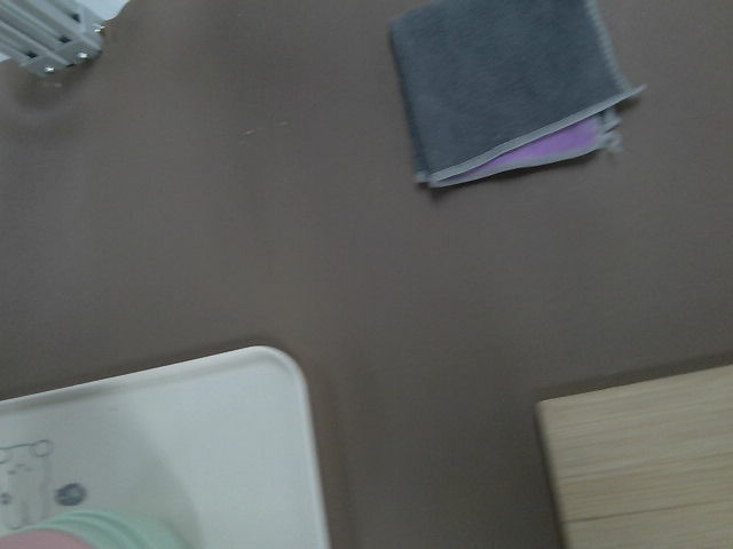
Which one's nearer, the surface at column 28, row 127 or the surface at column 151, row 509?
The surface at column 151, row 509

Which one's nearer, the surface at column 307, row 448 or the surface at column 33, row 262?
The surface at column 307, row 448

For this image, determine the depth of the surface at column 154, row 470. Write numbers in words.
Thirty-eight centimetres

